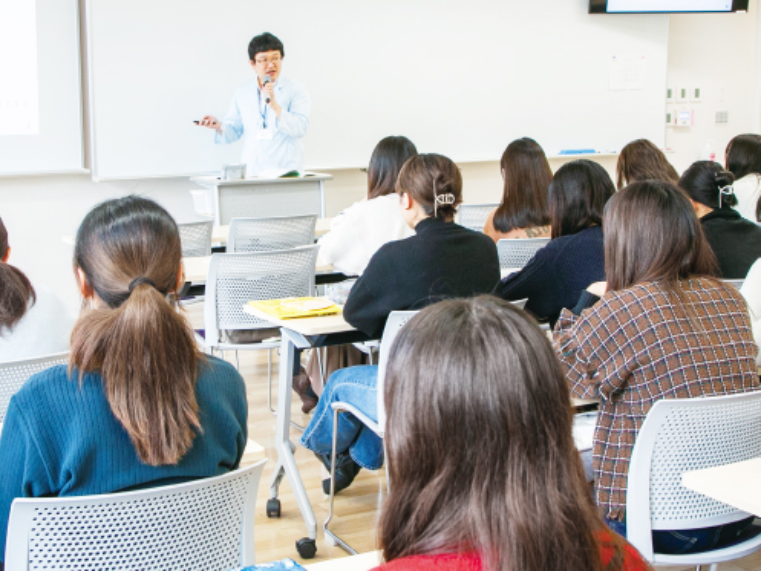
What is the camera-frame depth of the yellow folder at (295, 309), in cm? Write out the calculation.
Edge pixels: (247, 303), (341, 310)
True size across the view ≈ 32.1 cm
Size in pixels = √((341 - 247)² + (310 - 303)²) = 94 px
Focal length ≈ 940 px
Distance = focal length × true size / size in pixels = 940 × 32.1 / 94 = 321.0 cm
